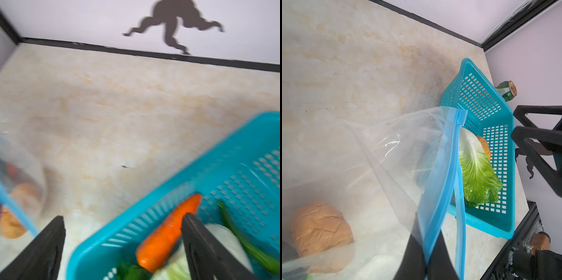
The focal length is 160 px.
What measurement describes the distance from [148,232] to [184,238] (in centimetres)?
21.1

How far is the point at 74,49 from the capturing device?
48.1 centimetres

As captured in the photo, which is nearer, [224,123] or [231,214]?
[231,214]

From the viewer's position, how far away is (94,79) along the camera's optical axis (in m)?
0.428

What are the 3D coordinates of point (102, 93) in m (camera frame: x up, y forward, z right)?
(0.116, 0.407, -0.103)

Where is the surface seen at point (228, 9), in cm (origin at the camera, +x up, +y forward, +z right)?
(25.9, 34.5, 18.6)

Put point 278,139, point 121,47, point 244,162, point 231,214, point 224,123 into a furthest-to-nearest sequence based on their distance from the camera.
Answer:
1. point 121,47
2. point 224,123
3. point 244,162
4. point 231,214
5. point 278,139

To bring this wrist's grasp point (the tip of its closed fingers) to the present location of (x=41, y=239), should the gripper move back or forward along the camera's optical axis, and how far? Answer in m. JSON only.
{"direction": "back", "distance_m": 0.025}

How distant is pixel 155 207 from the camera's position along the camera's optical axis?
0.748ft

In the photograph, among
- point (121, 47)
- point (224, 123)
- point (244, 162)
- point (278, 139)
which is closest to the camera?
point (278, 139)

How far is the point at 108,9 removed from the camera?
0.398 metres

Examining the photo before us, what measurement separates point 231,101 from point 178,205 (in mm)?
240

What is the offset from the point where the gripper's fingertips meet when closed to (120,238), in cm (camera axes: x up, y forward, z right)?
(-8.6, 13.6, -1.8)

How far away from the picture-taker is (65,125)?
385mm

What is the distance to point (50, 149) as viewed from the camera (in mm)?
363

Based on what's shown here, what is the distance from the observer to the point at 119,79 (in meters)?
0.417

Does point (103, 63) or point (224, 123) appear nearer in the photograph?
point (224, 123)

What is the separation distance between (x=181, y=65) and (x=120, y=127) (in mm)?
221

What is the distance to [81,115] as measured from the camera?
390 mm

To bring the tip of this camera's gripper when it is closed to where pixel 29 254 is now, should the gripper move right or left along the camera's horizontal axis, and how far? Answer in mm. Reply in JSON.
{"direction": "left", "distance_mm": 34}

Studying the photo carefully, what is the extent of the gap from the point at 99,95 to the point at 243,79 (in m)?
0.345

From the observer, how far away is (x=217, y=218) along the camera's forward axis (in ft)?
0.944

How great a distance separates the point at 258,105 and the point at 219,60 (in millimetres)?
142

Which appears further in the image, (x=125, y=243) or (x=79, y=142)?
(x=79, y=142)

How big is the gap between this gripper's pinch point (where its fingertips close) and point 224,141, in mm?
188

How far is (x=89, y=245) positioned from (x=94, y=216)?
112 millimetres

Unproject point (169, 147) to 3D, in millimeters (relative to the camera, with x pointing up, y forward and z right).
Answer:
(-13, 340, 60)
